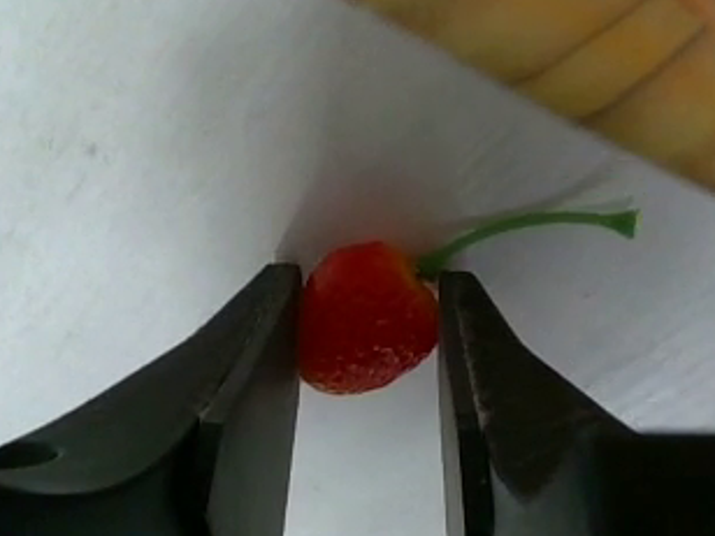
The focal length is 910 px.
How far does the surface at (446, 337) lie from the point of view of this shot?
A. 112 millimeters
B. 196 millimeters
A
what is distance between the surface at (219, 1) and the surface at (133, 142)
A. 105 millimeters
B. 54 millimeters
C. 14 millimeters
D. 27 millimeters
D
Which one is deeper in the image, the surface at (516, 351) or the surface at (504, 223)?
A. the surface at (516, 351)
B. the surface at (504, 223)
B
Tell me how far it is between the surface at (516, 351) and the surface at (504, 223).
A. 76 millimeters
B. 142 millimeters
C. 266 millimeters
D. 41 millimeters
D
Depth reading at the surface at (270, 177)?
A. 567 millimeters
B. 221 millimeters
C. 353 millimeters
D. 138 millimeters
D
What is the distance between the camera and the surface at (219, 1)?
A. 48 millimeters
B. 75 millimeters
C. 118 millimeters
D. 186 millimeters
C
Straight-line distance, the surface at (226, 133) to the surface at (270, 177)?
10 millimeters
